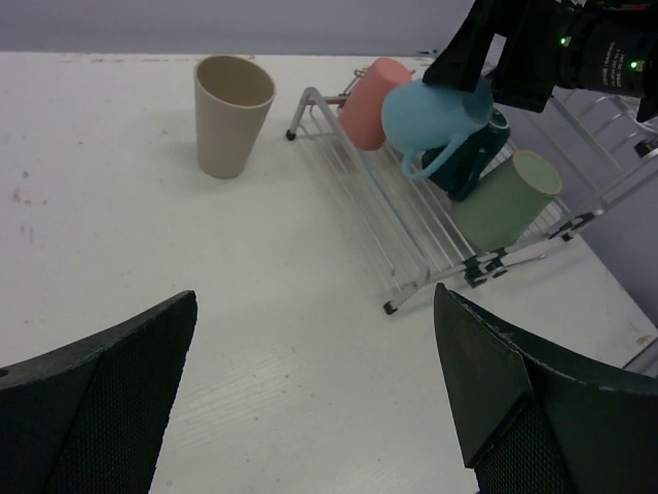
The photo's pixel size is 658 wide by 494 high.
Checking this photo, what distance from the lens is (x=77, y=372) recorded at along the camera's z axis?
0.08 meters

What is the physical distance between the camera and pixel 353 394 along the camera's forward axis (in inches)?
16.66

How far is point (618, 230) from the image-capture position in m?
0.72

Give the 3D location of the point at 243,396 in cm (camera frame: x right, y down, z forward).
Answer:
(-8.9, 14.1, 38.4)

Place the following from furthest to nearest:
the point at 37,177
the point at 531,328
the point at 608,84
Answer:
the point at 531,328 → the point at 37,177 → the point at 608,84

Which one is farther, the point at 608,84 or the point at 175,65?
the point at 175,65

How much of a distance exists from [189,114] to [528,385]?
575 mm

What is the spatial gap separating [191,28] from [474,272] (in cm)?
56.2

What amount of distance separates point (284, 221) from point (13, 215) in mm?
282

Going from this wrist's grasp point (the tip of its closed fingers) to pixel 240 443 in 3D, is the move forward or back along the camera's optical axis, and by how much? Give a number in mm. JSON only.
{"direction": "forward", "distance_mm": 214}

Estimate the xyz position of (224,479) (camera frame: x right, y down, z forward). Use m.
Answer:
(-0.096, 0.198, 0.343)

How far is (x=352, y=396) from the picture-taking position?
1.382 feet

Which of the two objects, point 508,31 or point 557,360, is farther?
point 508,31

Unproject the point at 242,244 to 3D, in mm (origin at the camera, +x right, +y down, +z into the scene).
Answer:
(-110, -7, 473)

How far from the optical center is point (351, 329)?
0.46 metres

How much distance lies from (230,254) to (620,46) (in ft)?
1.30

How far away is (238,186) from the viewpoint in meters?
0.52

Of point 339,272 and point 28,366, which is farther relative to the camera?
point 339,272

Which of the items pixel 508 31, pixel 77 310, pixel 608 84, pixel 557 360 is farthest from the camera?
pixel 77 310

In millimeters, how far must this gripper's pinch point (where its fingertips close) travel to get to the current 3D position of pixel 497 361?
73

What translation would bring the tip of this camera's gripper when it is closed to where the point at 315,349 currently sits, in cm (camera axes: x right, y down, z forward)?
(-1.4, 8.3, 28.8)

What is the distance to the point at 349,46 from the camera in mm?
810

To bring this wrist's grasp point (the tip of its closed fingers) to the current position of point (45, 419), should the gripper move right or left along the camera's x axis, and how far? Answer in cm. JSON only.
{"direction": "left", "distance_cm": 4.6}

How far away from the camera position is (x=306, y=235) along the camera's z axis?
51.3cm

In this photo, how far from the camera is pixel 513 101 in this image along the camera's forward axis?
368 millimetres

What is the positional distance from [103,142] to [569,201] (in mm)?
799

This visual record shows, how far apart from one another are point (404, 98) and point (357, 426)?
0.36 m
